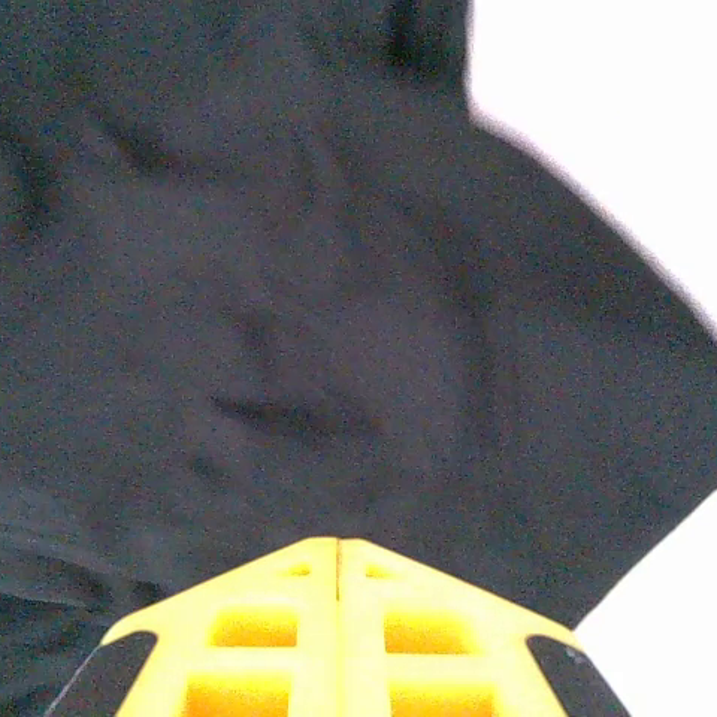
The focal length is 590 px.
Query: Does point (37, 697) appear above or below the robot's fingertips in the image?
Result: Below
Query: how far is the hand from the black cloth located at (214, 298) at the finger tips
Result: Around 0.165 metres
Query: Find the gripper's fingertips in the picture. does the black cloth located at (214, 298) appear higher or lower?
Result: Higher
